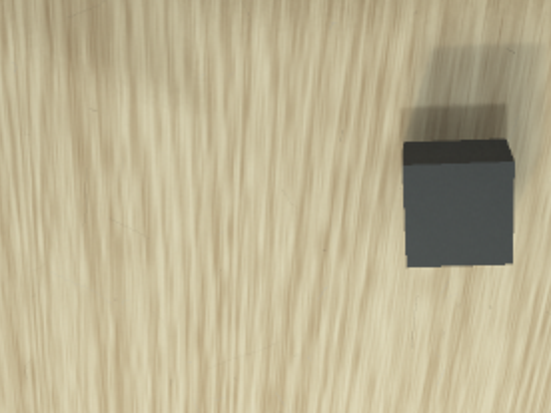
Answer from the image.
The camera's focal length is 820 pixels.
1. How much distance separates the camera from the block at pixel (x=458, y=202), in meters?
0.179
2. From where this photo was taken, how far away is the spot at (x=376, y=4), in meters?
0.186
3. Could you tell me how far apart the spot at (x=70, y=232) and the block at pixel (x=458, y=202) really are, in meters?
0.099
